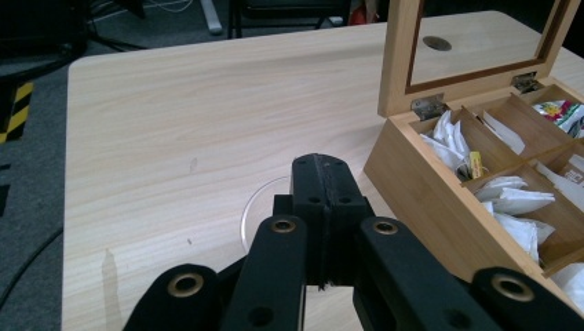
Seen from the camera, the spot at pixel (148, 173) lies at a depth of 0.285 metres.
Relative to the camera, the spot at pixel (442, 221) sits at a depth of 0.229 metres.
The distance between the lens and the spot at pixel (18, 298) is 0.774 metres.
